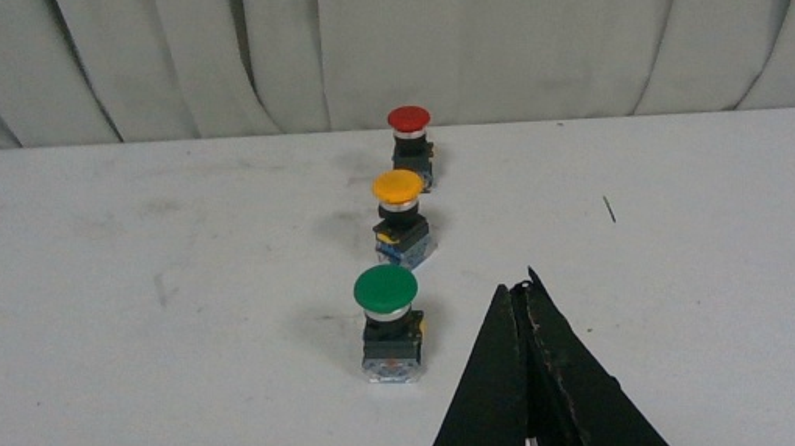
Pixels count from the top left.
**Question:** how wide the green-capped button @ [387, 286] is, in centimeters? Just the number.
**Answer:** 3.7

